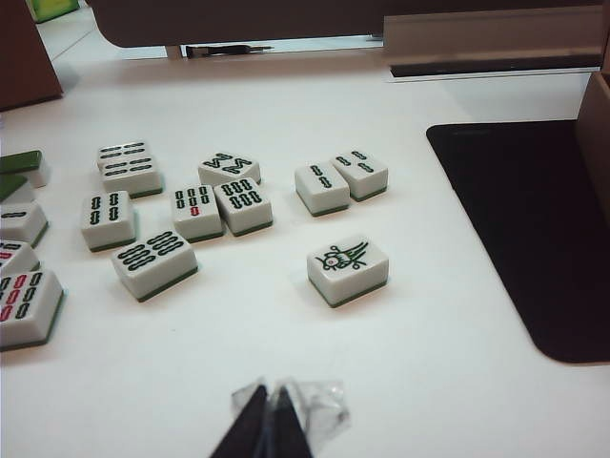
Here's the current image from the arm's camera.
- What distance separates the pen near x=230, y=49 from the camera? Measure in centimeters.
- Close to 68.9 cm.
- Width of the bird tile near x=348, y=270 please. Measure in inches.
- About 1.9 in.
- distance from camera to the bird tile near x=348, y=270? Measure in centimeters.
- About 26.0 cm.
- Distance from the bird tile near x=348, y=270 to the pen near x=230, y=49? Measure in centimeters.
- My estimate is 55.2 cm.
